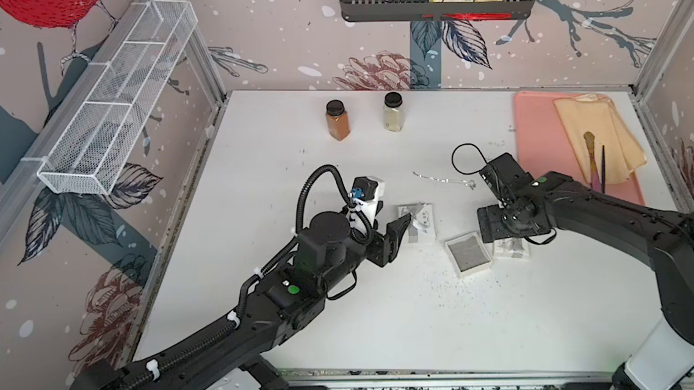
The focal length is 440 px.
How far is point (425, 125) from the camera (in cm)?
116.0
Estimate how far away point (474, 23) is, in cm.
112.7
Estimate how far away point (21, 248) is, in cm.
65.5
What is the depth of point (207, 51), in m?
1.166
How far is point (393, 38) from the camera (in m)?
1.148
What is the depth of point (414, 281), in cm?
89.6
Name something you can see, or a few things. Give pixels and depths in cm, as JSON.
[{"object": "iridescent purple spoon", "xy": [589, 137], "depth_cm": 111.2}, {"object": "middle white jewelry box", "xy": [421, 229], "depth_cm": 91.7}, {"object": "orange spice jar", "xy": [337, 120], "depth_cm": 106.7}, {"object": "pale spice jar", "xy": [393, 110], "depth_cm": 108.5}, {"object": "beige folded cloth", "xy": [585, 113], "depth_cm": 116.3}, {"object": "pink plastic tray", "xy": [547, 141], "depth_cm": 110.8}]
